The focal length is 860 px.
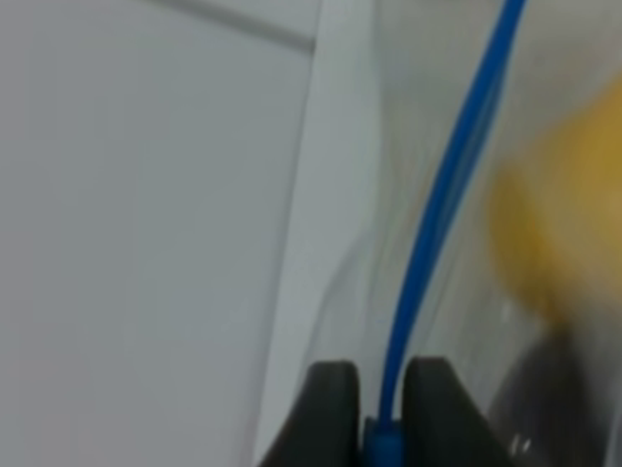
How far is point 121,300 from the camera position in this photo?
51.3cm

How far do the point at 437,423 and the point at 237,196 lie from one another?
468 millimetres

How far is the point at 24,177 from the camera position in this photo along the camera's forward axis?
490mm

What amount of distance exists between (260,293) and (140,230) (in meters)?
0.089

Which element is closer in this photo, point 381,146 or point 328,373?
point 328,373

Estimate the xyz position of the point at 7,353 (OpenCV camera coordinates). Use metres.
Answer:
(-0.161, 0.064, 0.476)

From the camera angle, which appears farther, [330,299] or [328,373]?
[330,299]

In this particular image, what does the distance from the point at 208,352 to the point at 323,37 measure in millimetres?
234

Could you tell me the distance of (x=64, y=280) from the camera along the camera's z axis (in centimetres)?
49.6

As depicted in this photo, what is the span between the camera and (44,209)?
19.43 inches

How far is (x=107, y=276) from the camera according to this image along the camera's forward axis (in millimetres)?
509

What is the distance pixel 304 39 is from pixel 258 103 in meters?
0.063

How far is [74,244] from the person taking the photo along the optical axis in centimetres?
50.1

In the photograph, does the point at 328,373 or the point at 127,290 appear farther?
the point at 127,290

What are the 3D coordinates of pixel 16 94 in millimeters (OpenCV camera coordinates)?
(-163, -77, 492)

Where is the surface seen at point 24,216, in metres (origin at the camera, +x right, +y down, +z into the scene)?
(-0.156, -0.010, 0.487)

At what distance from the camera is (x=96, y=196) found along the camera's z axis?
510 mm

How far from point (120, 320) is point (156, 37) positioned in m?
0.175

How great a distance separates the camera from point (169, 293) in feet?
1.735

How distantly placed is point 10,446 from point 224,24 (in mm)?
285

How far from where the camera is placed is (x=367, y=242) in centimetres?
48.9
